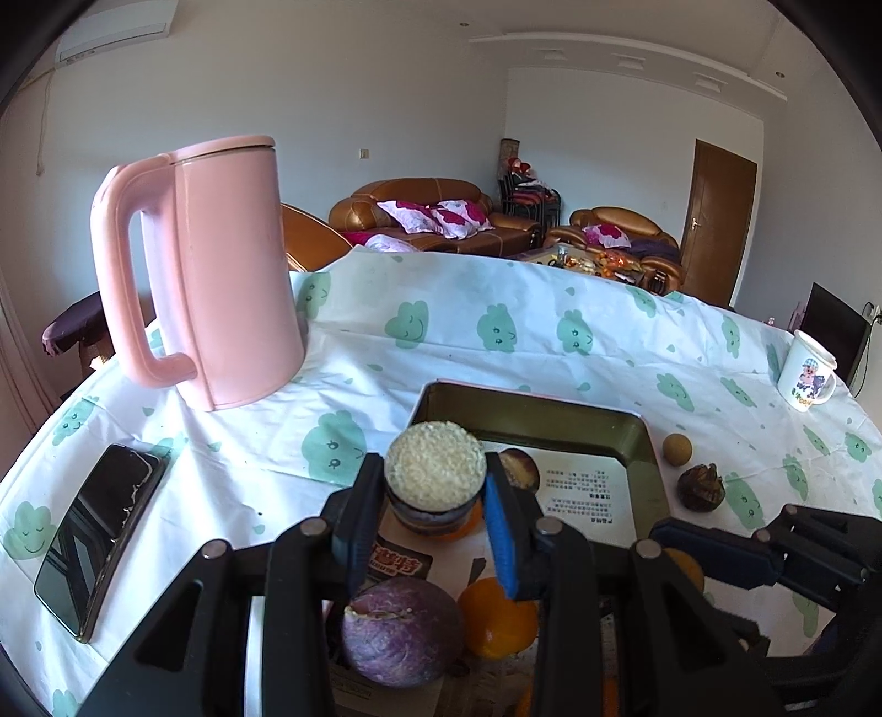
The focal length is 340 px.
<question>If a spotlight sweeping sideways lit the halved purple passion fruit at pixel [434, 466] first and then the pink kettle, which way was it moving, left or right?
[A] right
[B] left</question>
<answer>[B]</answer>
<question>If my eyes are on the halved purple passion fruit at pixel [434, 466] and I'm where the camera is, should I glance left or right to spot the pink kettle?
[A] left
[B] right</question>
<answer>[A]</answer>
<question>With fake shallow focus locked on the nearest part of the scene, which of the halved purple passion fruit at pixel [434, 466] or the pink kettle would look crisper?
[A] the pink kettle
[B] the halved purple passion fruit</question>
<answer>[B]</answer>
